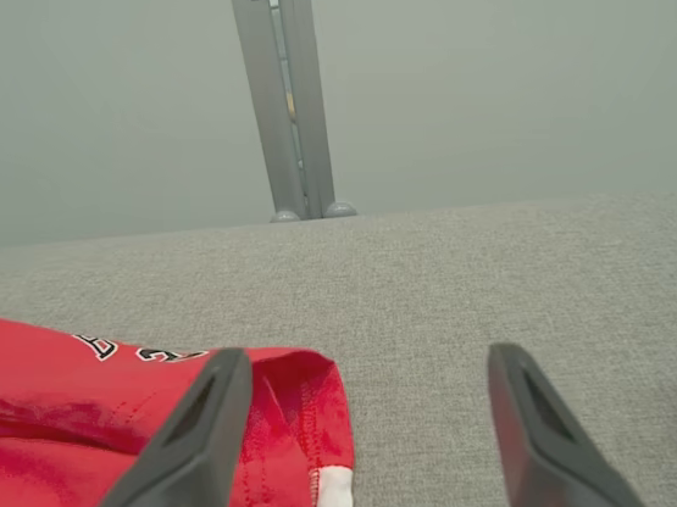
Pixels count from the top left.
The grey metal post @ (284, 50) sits 25.5 inches from the camera.
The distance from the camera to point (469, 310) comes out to 10.8 inches.
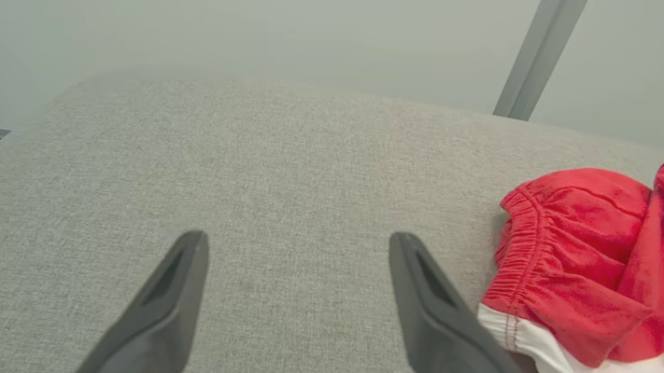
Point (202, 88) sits 17.5 inches from the camera.
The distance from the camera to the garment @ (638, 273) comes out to 9.5 inches.
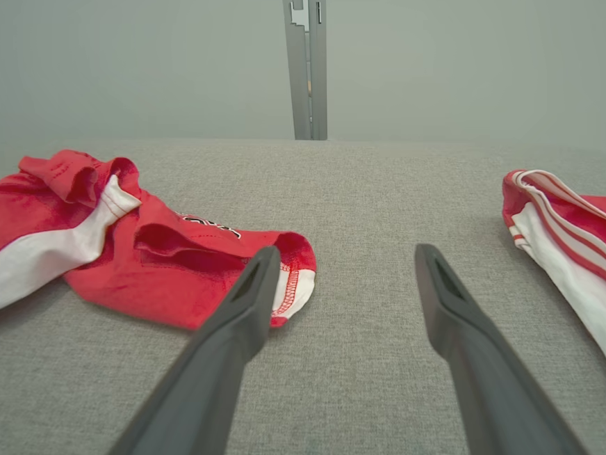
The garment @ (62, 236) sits 9.2 inches from the camera.
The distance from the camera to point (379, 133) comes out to 29.4 inches.
